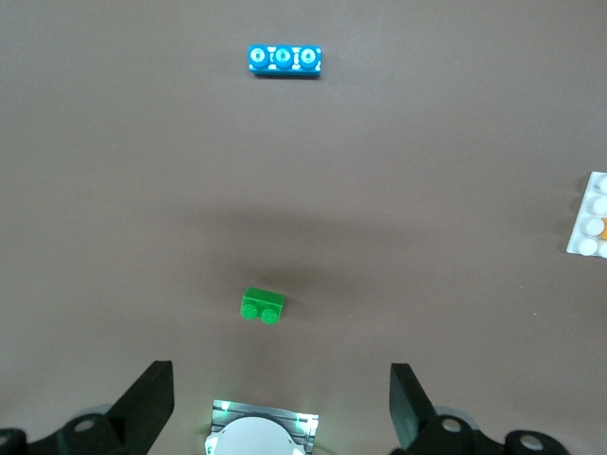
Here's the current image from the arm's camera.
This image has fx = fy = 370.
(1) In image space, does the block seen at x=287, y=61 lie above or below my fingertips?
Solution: Above.
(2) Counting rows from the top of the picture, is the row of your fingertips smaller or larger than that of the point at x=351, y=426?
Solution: Smaller.
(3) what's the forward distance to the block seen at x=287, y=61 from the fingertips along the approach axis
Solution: ~0.33 m.
